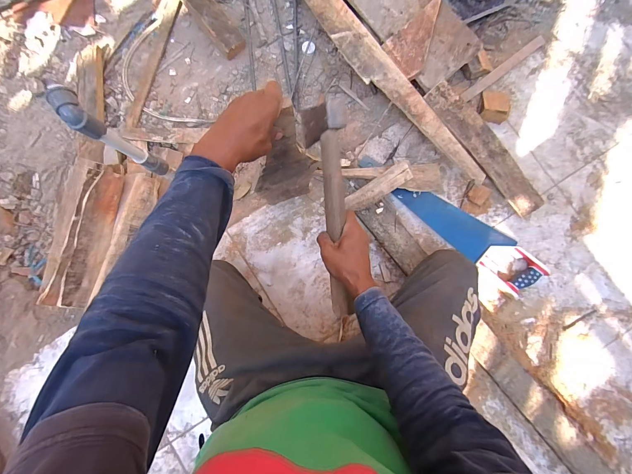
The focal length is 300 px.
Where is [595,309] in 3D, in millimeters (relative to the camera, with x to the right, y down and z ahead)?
(722, 188, 763)

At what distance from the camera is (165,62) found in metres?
0.941

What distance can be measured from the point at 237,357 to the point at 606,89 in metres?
1.186

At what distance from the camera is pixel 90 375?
229 mm

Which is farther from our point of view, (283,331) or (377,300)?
(283,331)

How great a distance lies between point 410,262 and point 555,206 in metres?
0.430

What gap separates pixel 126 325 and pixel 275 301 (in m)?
0.532

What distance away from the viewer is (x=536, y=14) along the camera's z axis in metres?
0.873

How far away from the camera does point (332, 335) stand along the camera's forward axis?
0.769 meters

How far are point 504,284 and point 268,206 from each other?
640mm

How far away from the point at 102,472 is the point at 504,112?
983 mm

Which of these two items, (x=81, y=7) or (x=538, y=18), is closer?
(x=538, y=18)

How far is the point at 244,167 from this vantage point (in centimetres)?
87.2

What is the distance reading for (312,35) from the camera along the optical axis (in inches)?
36.11

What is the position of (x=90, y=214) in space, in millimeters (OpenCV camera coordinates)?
(-550, -54, 721)

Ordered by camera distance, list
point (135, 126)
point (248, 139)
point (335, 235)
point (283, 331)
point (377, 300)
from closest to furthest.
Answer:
point (248, 139) → point (377, 300) → point (335, 235) → point (283, 331) → point (135, 126)

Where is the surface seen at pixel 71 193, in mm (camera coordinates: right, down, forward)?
(-613, -108, 740)

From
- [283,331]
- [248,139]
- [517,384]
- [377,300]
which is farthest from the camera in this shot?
[517,384]

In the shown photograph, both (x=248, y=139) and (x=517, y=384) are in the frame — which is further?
(x=517, y=384)

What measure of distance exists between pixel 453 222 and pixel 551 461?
0.656m

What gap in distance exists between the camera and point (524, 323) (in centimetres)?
76.3

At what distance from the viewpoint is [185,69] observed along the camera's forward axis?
93.9cm

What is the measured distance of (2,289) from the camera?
82.9cm
